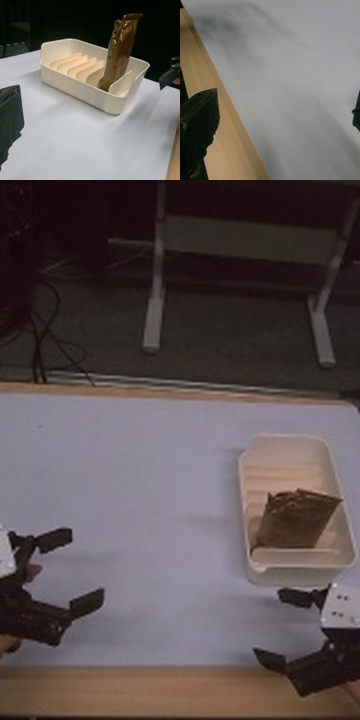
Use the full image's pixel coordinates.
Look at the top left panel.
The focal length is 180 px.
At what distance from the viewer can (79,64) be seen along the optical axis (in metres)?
0.45

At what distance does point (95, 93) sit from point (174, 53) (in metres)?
0.90

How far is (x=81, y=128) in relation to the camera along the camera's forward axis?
1.037 feet

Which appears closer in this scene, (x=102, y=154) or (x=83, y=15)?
(x=102, y=154)

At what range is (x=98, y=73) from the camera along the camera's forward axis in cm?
39.8

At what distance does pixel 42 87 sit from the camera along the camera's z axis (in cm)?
41.8

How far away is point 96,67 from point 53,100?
0.13 m

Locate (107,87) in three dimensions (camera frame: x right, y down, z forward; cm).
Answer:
(3.6, -0.5, 37.1)

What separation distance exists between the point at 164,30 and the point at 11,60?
90.1cm

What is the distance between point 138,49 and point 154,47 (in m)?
0.10

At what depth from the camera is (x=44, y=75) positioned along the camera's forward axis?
1.357ft

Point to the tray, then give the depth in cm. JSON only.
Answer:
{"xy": [94, 94], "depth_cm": 35.7}

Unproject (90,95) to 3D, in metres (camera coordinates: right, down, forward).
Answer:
(0.002, 0.010, 0.363)

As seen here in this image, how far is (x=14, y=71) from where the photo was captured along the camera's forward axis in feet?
1.52

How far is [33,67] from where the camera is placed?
0.51m

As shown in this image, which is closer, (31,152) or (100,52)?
(31,152)

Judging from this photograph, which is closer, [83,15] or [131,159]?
[131,159]

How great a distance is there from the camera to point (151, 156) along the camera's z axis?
28.7cm
